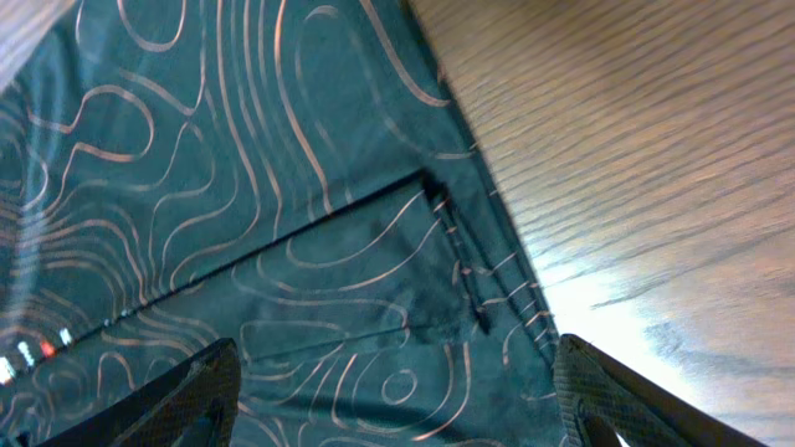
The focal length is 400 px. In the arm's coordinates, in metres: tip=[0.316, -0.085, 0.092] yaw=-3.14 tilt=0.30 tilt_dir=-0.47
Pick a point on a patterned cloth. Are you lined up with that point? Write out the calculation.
Patterned cloth: at (250, 198)
Going straight down, the gripper lands at: (452, 235)
Error right in the image ~ -0.110 m
Error up in the image ~ 0.010 m
Image right, in the arm's axes = (cos(yaw), sin(yaw)) = (cos(-3.14), sin(-3.14)) = (-1.000, -0.002)
Image up, in the arm's axes = (-sin(yaw), cos(yaw)) = (0.002, -1.000)
Move = error right * image right + error up * image up = -0.110 * (-1.000, -0.002) + 0.010 * (0.002, -1.000) = (0.110, -0.010) m
Target = tip + move = (0.316, -0.085) + (0.110, -0.010) = (0.426, -0.095) m
Length of the move = sqrt(0.110**2 + (-0.010)**2) = 0.110 m
Lined up (within 0.02 m)? 0.110 >= 0.02, so no
